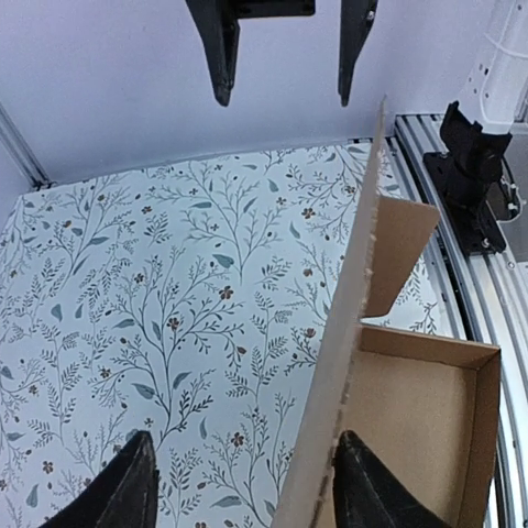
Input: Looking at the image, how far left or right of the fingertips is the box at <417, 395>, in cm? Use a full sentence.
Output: The left-right offset of the box at <417, 395> with respect to the end effector is 17.7 cm to the right.
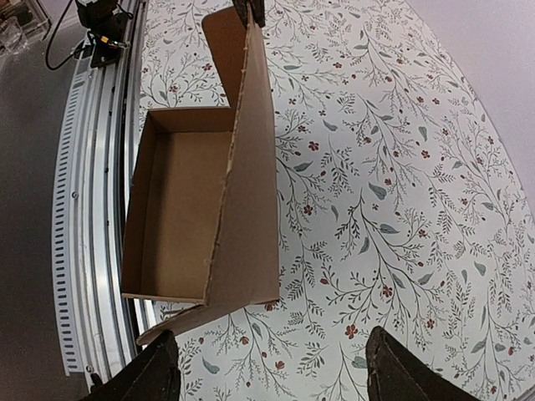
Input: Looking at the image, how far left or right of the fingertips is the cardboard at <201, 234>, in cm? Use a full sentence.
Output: The left-right offset of the cardboard at <201, 234> with respect to the end effector is 9.0 cm to the left.
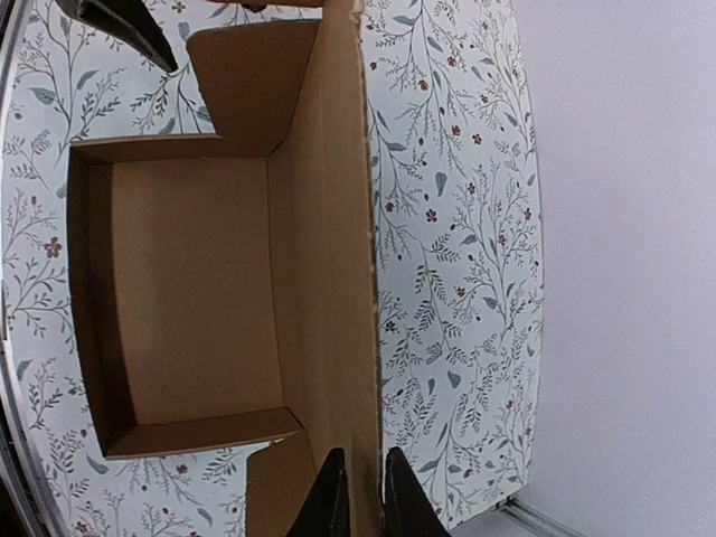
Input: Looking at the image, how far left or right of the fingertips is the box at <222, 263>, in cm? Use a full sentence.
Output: The left-right offset of the box at <222, 263> with respect to the end effector is 12.7 cm to the left.
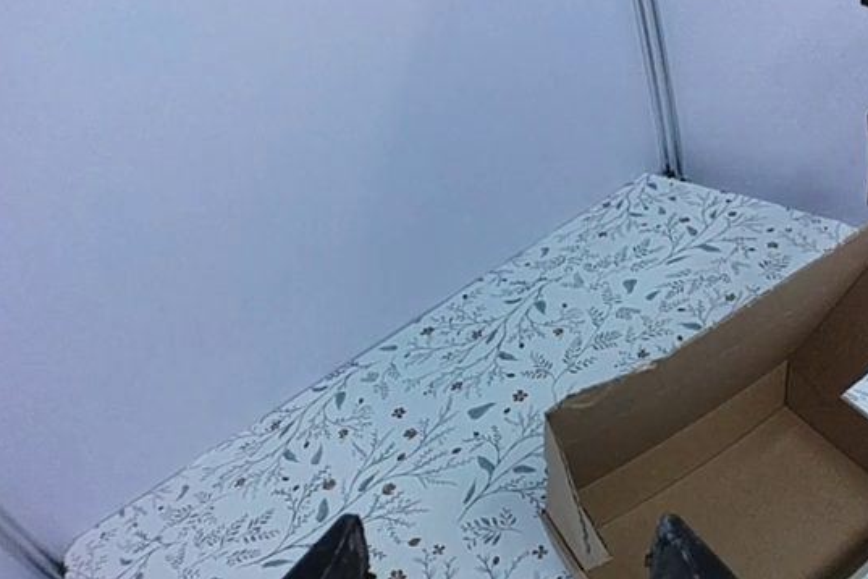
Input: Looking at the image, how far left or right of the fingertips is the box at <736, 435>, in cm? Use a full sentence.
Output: The left-right offset of the box at <736, 435> with respect to the end effector is 20.5 cm to the right.
